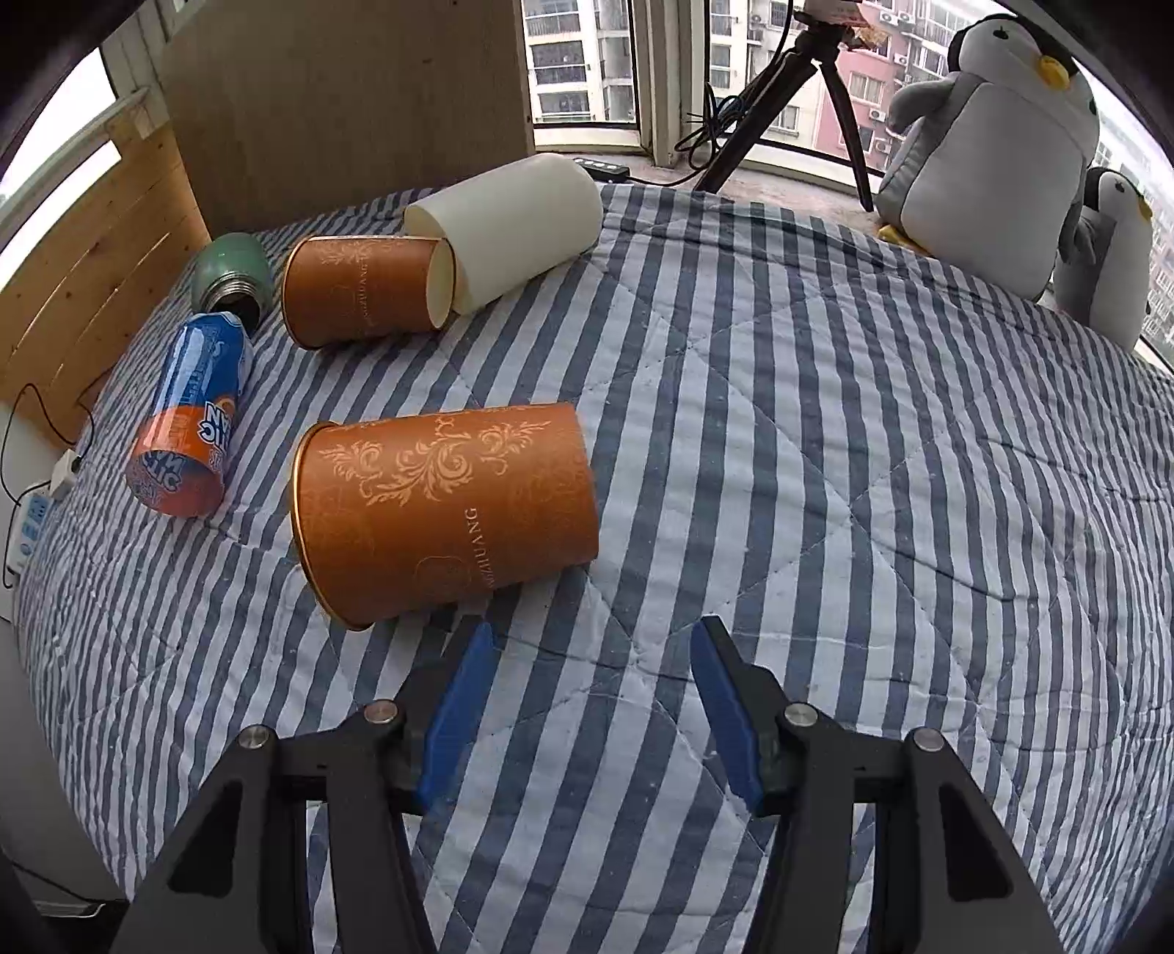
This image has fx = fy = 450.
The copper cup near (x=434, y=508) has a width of 2 in.
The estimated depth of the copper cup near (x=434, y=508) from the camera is 5 in.
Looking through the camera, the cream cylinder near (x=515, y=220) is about 8 in away.
